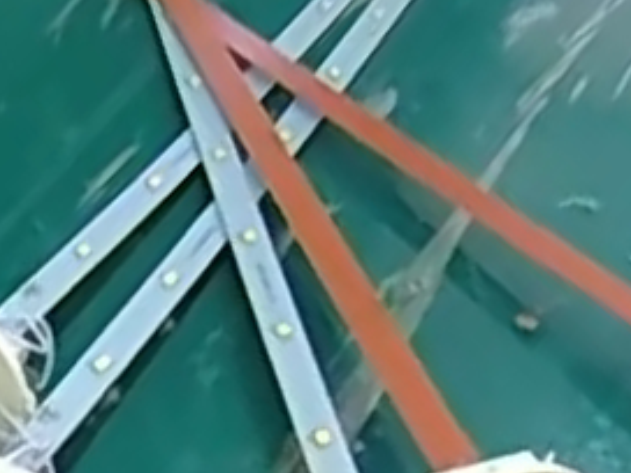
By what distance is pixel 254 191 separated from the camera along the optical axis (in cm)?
39.3

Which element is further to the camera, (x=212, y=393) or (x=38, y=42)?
(x=38, y=42)

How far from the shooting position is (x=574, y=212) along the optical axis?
16.15 inches

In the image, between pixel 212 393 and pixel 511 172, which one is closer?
pixel 212 393

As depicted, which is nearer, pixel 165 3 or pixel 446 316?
pixel 446 316

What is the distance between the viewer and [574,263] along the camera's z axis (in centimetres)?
38.0

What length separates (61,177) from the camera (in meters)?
0.403

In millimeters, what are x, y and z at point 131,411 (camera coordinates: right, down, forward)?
(-42, 40, 355)

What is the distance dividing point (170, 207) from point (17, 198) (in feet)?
0.136

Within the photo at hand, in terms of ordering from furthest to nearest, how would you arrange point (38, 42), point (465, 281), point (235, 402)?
point (38, 42), point (465, 281), point (235, 402)

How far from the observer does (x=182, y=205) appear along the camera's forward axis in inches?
15.31

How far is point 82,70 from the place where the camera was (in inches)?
17.16

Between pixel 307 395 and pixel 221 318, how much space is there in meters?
0.040

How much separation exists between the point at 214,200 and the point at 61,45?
8.4cm

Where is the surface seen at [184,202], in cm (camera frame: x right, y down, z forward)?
(-3.3, -0.8, 39.0)

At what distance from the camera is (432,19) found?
46.2cm

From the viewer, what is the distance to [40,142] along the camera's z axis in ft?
1.354

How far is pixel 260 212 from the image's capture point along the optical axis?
0.387 meters

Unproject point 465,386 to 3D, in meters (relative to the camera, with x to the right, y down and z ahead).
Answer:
(0.038, 0.038, 0.400)

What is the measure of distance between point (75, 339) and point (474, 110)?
0.145 meters

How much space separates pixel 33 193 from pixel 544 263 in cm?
12.9

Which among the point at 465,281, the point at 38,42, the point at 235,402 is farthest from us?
the point at 38,42

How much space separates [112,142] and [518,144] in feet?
0.359
